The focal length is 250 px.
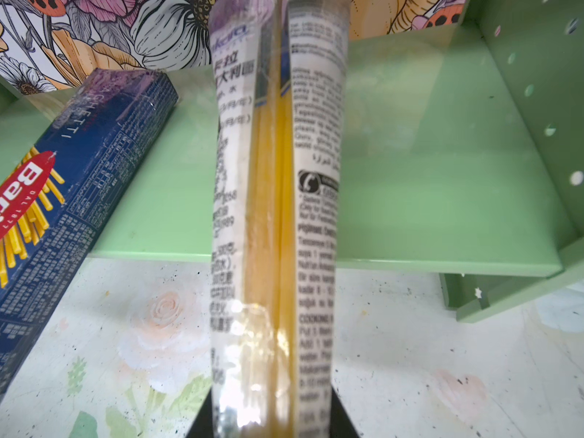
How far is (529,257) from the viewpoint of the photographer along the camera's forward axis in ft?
0.390

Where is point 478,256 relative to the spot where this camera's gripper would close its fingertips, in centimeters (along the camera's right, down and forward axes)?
(9.4, -3.8, 2.9)

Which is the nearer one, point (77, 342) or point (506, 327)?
point (506, 327)

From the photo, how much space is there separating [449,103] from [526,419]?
216mm

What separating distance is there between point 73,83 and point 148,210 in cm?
43.6

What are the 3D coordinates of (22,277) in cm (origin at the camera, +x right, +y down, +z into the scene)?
(-14.7, 3.0, 12.0)

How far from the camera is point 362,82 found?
7.68 inches

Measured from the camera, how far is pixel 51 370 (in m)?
0.239

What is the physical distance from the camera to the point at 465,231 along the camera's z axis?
0.421 ft

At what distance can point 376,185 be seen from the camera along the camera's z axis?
0.148 m

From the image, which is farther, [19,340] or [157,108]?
[157,108]

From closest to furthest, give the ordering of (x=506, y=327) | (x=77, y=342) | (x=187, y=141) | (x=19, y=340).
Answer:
(x=19, y=340) < (x=187, y=141) < (x=506, y=327) < (x=77, y=342)

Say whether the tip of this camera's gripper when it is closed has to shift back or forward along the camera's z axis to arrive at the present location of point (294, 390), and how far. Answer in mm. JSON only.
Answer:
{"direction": "back", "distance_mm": 41}

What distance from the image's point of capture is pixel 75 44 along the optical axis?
0.364 m

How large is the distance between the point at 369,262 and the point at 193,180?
12.7 cm

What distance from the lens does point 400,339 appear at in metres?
0.218

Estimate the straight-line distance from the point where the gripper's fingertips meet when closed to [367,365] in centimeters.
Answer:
15.1

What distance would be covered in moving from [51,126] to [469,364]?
0.370 metres

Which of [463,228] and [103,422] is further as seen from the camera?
[103,422]

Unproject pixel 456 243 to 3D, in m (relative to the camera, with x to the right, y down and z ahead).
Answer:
(0.080, 0.012, 0.126)

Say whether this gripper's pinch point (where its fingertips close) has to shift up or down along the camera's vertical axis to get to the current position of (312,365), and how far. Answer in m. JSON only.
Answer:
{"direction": "up", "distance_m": 0.024}

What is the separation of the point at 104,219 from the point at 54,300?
54 millimetres

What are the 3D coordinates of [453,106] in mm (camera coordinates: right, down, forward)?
(104, -68, 171)

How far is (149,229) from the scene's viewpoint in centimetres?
15.7

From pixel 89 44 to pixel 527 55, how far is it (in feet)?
1.706

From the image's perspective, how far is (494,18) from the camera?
187mm

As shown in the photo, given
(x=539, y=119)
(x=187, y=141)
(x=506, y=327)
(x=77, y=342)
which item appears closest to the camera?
(x=539, y=119)
